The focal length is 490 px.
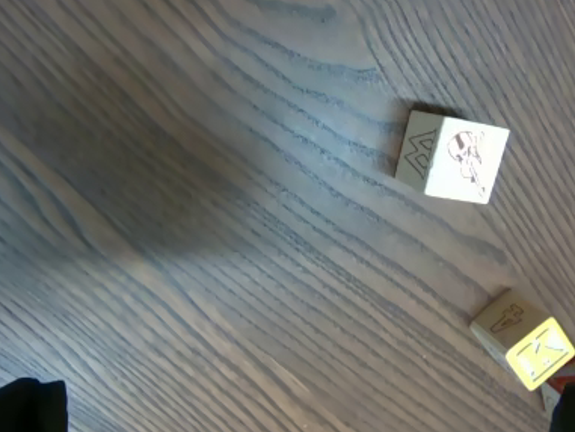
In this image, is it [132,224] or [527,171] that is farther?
[527,171]

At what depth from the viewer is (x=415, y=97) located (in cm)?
21.0

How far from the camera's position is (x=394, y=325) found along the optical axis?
241 mm

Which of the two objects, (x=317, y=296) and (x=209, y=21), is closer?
(x=209, y=21)

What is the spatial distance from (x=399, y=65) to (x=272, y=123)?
0.058 metres

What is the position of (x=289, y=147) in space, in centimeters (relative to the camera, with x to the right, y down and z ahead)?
(0.1, -2.8, 20.4)

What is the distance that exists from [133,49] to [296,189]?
8.3 centimetres

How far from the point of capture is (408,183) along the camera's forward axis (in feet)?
0.667

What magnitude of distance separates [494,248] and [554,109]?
2.76 inches

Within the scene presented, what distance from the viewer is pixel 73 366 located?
0.210 m

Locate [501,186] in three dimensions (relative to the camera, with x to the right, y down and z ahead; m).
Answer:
(0.102, -0.014, 0.232)

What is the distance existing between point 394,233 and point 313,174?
4.9cm

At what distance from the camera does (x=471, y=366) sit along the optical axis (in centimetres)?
26.0

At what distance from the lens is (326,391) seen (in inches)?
9.59

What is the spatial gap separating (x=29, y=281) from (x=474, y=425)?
243 millimetres

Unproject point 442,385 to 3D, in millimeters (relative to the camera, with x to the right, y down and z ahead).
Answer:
(84, 92, 260)

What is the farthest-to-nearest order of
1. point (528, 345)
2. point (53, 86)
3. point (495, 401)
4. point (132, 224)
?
point (495, 401) → point (528, 345) → point (132, 224) → point (53, 86)

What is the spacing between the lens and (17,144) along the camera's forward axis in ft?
0.593

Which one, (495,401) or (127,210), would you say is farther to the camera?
(495,401)

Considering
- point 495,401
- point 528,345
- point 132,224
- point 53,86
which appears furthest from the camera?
point 495,401

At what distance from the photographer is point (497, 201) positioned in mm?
234

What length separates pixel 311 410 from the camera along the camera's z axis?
24.4 cm

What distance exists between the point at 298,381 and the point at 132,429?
81mm
